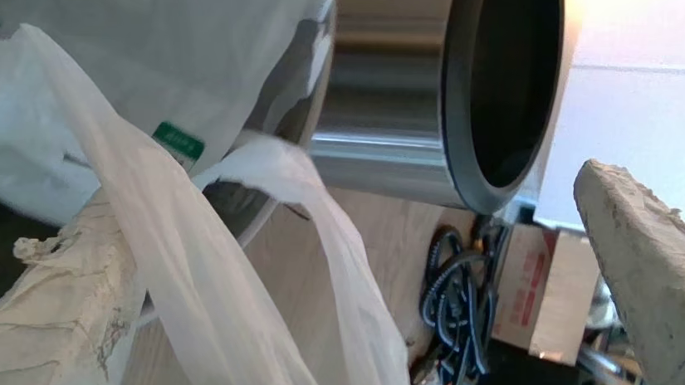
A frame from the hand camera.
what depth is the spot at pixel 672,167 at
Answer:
Approx. 105.9 cm.
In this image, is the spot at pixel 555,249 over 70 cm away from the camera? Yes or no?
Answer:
Yes.
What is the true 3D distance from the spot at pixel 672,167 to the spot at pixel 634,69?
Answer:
Approx. 21.5 cm.
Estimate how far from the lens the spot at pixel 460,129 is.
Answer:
Approx. 31.1 cm.
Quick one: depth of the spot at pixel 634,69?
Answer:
Approx. 110.9 cm.
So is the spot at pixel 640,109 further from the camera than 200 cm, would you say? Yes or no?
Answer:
No.
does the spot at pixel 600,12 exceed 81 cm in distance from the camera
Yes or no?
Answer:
Yes.
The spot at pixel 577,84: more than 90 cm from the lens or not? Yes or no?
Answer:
Yes.
